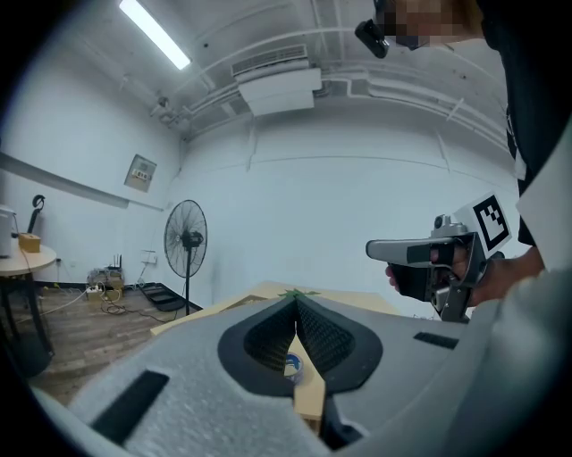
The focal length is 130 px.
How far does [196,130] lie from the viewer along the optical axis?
6.701 feet

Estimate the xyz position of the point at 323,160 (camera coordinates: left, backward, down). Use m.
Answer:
(-0.389, -1.413, -0.774)

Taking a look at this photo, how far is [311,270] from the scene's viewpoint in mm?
1249

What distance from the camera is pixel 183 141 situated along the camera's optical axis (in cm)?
210.7

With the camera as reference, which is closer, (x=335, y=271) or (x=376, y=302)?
(x=376, y=302)

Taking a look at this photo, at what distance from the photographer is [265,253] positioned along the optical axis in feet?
4.597

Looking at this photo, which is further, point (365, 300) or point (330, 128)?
point (330, 128)

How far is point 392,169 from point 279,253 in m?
1.533

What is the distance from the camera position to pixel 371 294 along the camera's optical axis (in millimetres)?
970

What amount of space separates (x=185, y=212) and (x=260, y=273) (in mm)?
1006

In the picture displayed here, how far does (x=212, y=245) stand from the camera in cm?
160.9

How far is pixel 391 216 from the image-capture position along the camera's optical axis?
1127 mm

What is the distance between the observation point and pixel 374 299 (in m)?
0.834

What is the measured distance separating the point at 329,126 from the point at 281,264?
5.951 ft

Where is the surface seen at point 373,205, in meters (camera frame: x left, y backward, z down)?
(-0.829, -1.194, -0.222)

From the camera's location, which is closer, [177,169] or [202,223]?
[202,223]

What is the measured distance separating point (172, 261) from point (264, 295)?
105.5 cm

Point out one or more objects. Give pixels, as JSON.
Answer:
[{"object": "tape", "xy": [292, 366]}]
